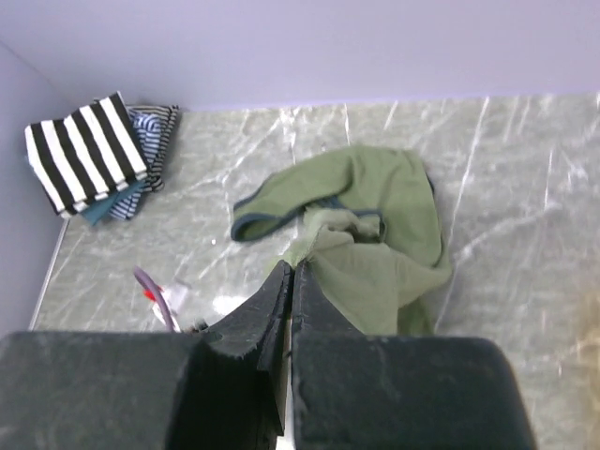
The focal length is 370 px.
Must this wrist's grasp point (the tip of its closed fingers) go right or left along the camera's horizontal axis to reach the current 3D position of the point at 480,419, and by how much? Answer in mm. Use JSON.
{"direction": "right", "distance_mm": 19}

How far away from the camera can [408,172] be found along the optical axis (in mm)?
568

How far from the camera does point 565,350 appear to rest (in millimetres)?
472

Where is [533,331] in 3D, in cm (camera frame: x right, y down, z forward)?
(30.2, 14.4, 48.7)

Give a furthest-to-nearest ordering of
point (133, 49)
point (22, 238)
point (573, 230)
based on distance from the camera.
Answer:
point (22, 238)
point (133, 49)
point (573, 230)

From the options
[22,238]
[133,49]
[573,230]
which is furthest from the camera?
[22,238]

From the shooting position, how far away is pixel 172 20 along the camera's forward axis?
0.557m

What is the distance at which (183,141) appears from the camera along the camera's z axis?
2.403 ft

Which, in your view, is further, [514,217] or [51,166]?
[51,166]

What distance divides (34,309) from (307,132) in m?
0.620

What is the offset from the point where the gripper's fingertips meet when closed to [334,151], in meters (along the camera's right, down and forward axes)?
(0.048, -0.134, 0.446)

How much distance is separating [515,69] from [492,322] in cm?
38.3

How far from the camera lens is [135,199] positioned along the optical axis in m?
0.680

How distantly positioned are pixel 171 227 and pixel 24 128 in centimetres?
34.3

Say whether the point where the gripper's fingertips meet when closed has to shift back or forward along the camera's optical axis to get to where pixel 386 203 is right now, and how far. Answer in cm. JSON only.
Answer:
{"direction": "forward", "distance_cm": 41.0}

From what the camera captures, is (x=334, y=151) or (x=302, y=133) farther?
(x=302, y=133)

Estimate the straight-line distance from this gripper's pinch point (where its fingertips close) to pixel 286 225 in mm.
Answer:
472

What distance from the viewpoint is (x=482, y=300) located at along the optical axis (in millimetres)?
514

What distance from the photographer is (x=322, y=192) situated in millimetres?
588

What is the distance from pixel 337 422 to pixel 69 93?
93.2 cm

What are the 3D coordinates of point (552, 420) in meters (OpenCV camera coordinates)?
(0.303, 0.244, 0.451)

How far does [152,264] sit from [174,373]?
677 millimetres

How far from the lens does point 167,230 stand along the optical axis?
2.197ft

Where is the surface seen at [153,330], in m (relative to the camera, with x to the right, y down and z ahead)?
(-0.256, 0.178, 0.610)

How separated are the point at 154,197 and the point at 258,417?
703 millimetres

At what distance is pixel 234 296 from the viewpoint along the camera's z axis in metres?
0.598

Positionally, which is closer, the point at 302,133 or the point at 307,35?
the point at 307,35
